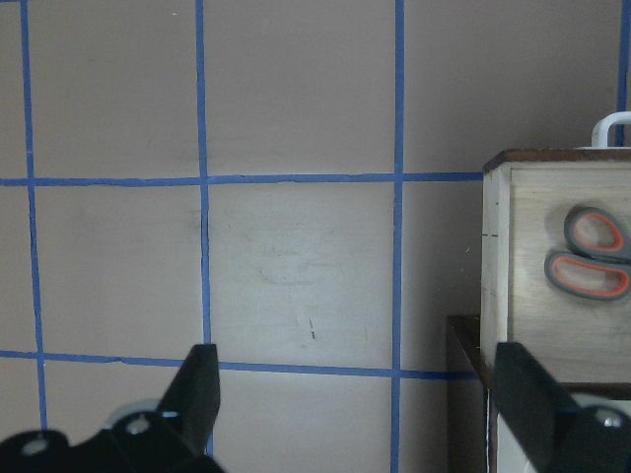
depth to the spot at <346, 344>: 56 centimetres
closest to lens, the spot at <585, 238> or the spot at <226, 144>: The spot at <585, 238>
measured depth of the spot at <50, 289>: 61 centimetres
